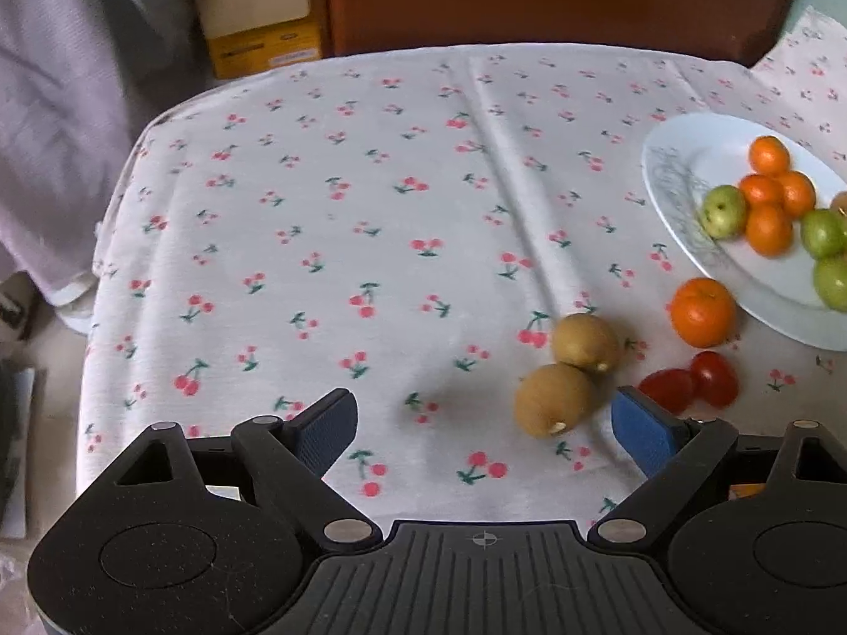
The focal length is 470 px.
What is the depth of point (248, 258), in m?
0.210
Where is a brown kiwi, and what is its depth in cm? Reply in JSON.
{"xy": [553, 398], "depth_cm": 16.2}
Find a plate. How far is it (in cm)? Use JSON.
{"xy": [696, 153], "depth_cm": 28.5}
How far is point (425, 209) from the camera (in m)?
0.240
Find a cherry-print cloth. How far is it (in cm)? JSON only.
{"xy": [386, 226], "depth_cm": 23.1}
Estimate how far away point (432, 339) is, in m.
0.195
